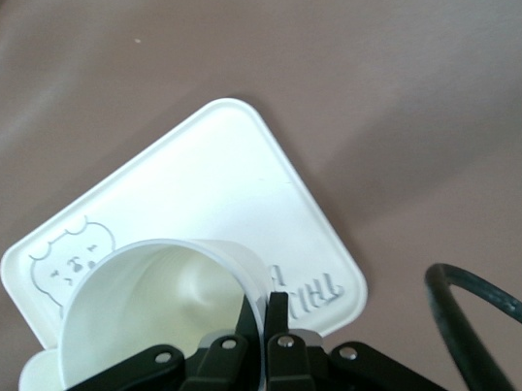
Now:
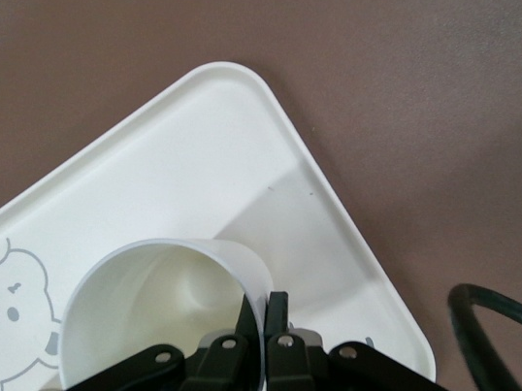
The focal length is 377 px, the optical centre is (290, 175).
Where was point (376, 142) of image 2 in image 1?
[330, 148]
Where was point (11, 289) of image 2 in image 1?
[89, 249]
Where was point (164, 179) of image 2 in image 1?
[191, 174]
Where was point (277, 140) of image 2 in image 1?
[265, 148]
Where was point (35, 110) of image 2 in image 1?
[99, 127]
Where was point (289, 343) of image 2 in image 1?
on the gripper
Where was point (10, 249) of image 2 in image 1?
[87, 223]
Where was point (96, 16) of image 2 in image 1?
[139, 63]
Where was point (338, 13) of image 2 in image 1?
[304, 62]
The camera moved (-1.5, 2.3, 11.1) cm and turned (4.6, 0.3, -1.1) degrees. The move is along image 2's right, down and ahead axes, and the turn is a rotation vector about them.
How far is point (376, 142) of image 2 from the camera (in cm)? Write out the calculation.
Same point in image 1: (330, 148)
Lens distortion: small
Corrected for the turn = (330, 148) rotated by (-4.6, -0.3, 1.1) degrees = (328, 179)
Shift in x = 328 - 376 = -48 px
Pixels from centre = 328 - 290 = 38 px
Depth = (focal length × move right - pixels from centre × move ahead) / shift = (377 × (-1.5) - 38 × 11.1) / (-48) = (-565.5 - 421.8) / (-48) = -987.3 / (-48) = 20.6 cm
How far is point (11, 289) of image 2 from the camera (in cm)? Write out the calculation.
Same point in image 1: (89, 249)
Lens distortion: small
Corrected for the turn = (89, 249) rotated by (-4.6, -0.3, 1.1) degrees = (81, 277)
Shift in x = 81 - 11 = 70 px
Pixels from centre = 81 - 290 = -209 px
Depth = (focal length × move right - pixels from centre × move ahead) / shift = (377 × (-1.5) - (-209) × 11.1) / 70 = (-565.5 - (-2319.9)) / 70 = 1754.4 / 70 = 25.1 cm
